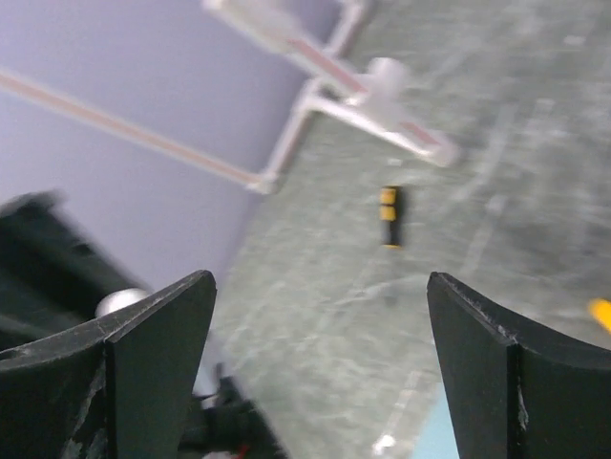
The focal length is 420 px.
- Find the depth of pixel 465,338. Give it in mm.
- 102 millimeters
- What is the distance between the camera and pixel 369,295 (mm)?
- 546 millimeters
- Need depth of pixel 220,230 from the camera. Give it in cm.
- 85.5 centimeters
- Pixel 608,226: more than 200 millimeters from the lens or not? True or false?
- true
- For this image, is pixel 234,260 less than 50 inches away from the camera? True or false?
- true
